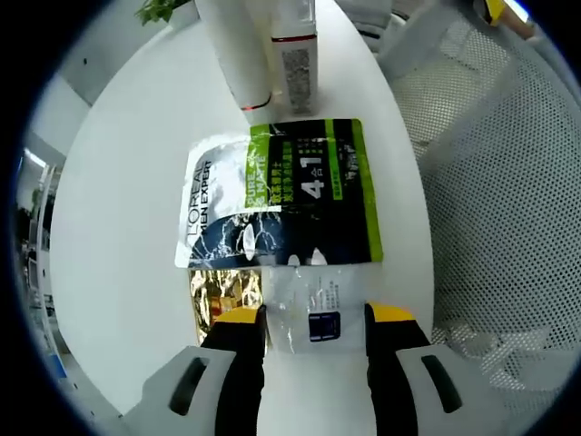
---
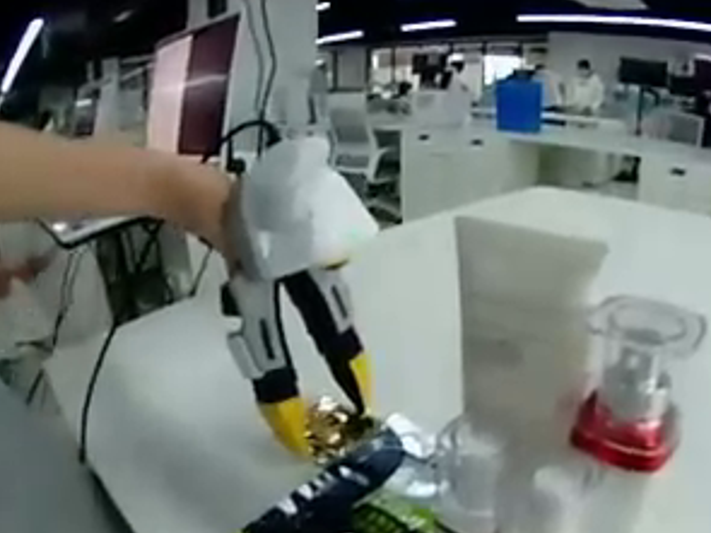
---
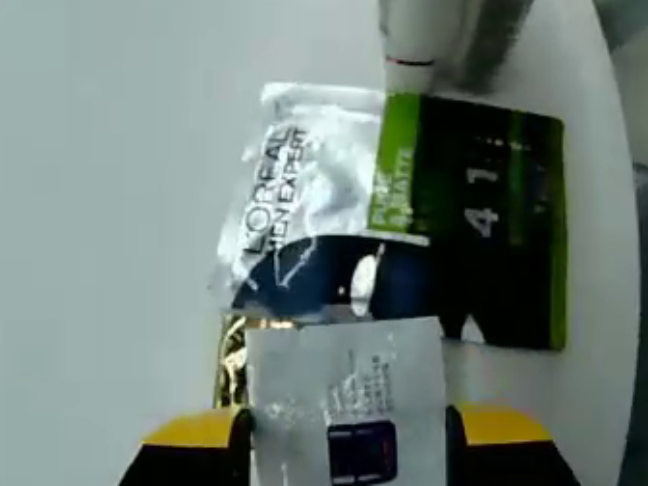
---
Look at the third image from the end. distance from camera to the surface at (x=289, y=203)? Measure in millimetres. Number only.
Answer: 135
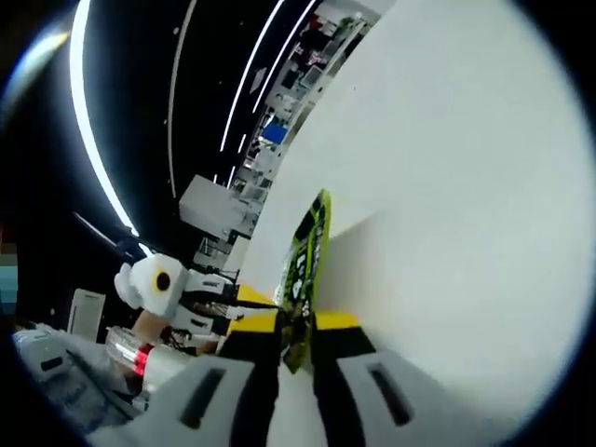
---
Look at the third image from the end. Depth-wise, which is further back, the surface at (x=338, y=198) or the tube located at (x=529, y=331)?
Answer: surface at (x=338, y=198)
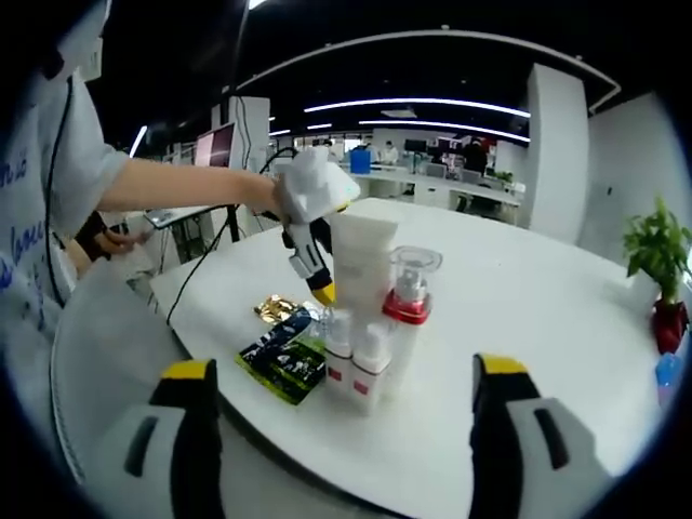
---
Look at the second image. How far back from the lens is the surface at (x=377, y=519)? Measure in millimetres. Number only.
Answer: 271
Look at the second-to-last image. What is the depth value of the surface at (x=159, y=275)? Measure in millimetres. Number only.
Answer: 176
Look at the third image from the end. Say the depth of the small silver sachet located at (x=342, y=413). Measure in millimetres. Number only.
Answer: 124
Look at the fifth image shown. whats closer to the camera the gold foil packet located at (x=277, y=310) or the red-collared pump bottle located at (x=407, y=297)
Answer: red-collared pump bottle
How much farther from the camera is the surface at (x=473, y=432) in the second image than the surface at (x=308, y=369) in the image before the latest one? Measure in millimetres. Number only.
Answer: 65
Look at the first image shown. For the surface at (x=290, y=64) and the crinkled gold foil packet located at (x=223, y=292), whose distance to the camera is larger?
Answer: crinkled gold foil packet located at (x=223, y=292)
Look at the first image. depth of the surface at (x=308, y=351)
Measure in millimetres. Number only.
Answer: 117
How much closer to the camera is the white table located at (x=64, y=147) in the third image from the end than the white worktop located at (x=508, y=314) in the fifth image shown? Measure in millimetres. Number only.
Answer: 112
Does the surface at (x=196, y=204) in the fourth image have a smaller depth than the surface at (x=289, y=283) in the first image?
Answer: no
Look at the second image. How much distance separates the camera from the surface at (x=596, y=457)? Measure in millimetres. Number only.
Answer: 146
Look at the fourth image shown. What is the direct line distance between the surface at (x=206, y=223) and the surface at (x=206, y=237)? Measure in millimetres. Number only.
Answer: 558
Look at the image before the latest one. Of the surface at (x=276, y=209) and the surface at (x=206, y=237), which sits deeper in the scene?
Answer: surface at (x=206, y=237)
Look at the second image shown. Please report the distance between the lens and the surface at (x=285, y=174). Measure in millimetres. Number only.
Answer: 270
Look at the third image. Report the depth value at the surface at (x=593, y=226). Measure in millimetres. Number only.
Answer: 168
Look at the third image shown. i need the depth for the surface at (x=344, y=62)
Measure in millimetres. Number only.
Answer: 208
